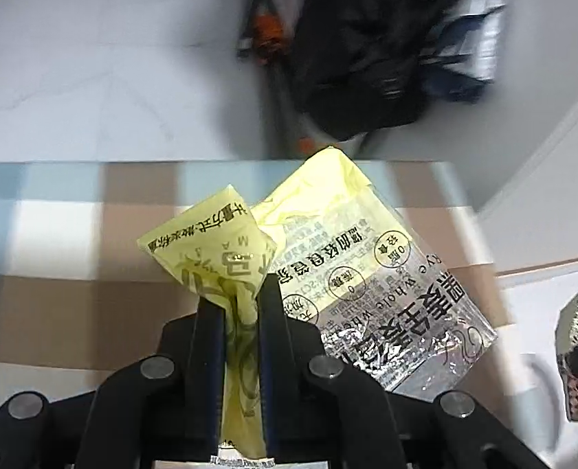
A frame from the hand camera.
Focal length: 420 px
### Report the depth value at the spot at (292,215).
5.2 in.

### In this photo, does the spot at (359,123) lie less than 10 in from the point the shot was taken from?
No.

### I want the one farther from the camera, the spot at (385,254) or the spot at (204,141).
The spot at (204,141).

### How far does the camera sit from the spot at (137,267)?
10.7 in.

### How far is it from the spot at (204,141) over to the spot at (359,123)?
17.3 in.

